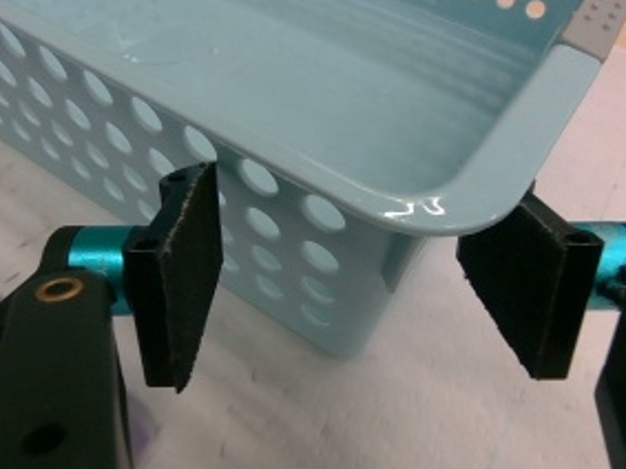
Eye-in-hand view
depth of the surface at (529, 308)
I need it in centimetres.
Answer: It's about 8.3 cm away.
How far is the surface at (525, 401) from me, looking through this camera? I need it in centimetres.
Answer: 14.2 cm or so.
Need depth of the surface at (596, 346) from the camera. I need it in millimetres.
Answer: It's 154 mm away.
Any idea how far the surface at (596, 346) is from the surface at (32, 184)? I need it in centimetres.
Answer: Looks like 20.2 cm.
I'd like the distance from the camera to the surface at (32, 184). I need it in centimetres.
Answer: 17.4 cm from the camera.
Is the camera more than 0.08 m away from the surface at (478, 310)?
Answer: Yes
